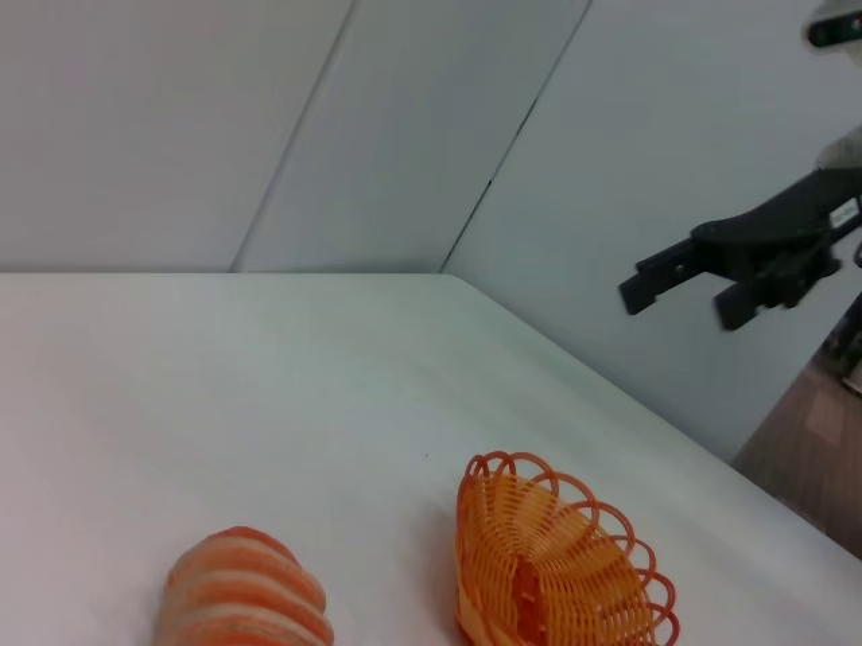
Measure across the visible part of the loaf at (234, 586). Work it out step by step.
Real size ≈ 5.6 cm
Edge pixels: (164, 586), (319, 586)
Size in pixels = 319 - 164 = 155 px
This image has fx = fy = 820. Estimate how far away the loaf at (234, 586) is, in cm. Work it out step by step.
Distance = focal length * real size / size in pixels = 820 * 5.6 / 155 = 29.6 cm
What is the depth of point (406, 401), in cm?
58.8
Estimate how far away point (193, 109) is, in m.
0.510
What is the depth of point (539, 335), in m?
0.926
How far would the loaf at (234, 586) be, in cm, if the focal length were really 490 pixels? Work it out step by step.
Distance = focal length * real size / size in pixels = 490 * 5.6 / 155 = 17.7 cm
